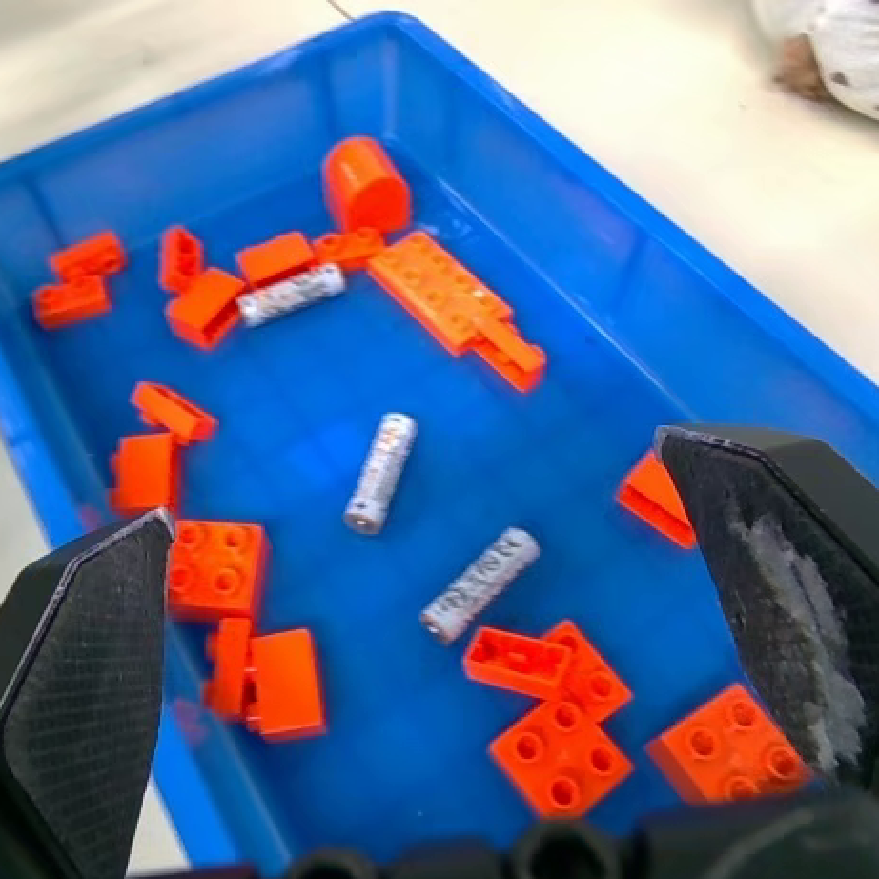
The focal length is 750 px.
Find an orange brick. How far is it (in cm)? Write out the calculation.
Location: (218, 557)
Endpoints: (219, 523), (219, 618)
Size in pixels = 618 - 523 = 95 px
Actual size ≈ 3.2 cm
Depth = focal length × actual size / size in pixels = 750 × 3.2 / 95 = 25.3 cm
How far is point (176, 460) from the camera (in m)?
0.276
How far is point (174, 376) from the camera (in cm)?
29.8
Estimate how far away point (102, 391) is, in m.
0.296
